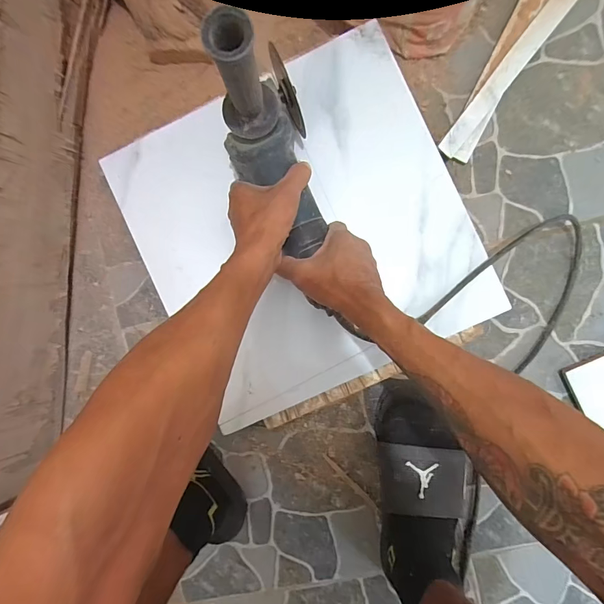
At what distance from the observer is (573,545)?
0.21 m

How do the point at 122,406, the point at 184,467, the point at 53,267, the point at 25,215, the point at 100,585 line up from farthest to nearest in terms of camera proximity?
the point at 53,267 → the point at 25,215 → the point at 184,467 → the point at 122,406 → the point at 100,585

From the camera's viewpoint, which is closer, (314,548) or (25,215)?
(25,215)

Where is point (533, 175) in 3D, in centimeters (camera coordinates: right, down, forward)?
(30.3, -16.6, 47.2)

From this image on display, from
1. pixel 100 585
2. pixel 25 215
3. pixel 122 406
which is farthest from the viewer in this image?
pixel 25 215

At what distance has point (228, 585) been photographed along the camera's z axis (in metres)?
0.51

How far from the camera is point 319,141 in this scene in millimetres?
459

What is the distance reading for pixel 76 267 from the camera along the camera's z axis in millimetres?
520

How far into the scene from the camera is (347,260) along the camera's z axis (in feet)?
1.15

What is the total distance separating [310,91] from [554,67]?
316 millimetres

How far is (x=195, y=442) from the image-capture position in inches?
8.90

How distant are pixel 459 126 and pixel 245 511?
58.6cm

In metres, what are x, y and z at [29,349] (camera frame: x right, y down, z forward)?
(-0.347, 0.060, 0.459)

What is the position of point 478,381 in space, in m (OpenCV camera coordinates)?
(0.128, 0.058, 0.261)

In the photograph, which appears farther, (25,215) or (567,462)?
(25,215)

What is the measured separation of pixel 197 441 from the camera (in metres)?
0.23

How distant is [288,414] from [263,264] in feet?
0.77

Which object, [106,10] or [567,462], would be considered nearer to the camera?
[567,462]

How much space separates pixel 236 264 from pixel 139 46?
41.4cm

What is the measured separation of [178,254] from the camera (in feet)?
1.54

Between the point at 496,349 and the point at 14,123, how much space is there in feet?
2.12

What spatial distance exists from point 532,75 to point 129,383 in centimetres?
58.2

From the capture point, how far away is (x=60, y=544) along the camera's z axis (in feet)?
0.49
